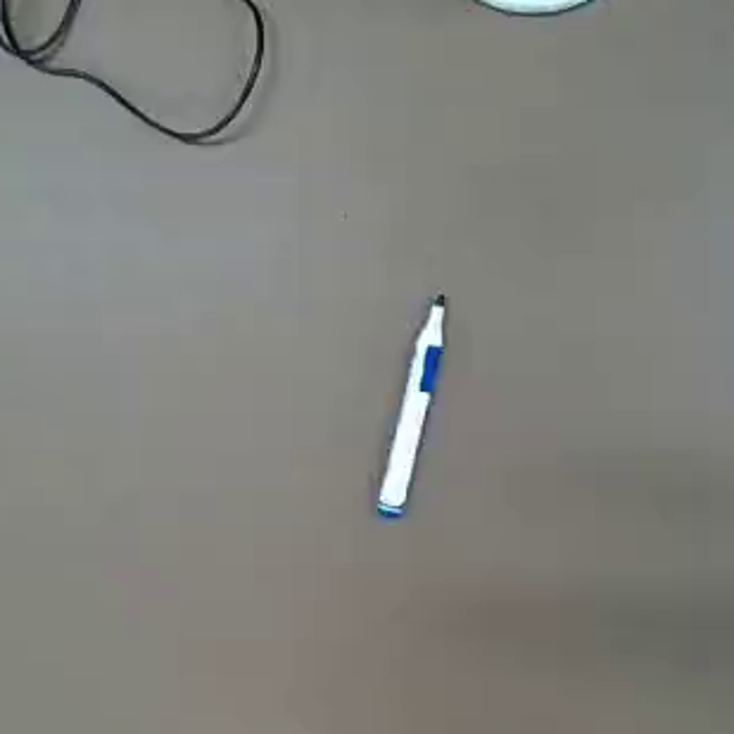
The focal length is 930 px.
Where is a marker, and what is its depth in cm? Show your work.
Location: (433, 338)
Edge pixels: (388, 516), (441, 299)
Apparent span = √((441 - 388)² + (516 - 299)²) = 223 px
Actual span ≈ 13.4 cm
Distance = focal length · actual span / apparent span = 930 · 13.4 / 223 = 55.9 cm
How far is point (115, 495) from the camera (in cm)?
58.6
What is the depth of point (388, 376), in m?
0.563
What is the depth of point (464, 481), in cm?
57.0
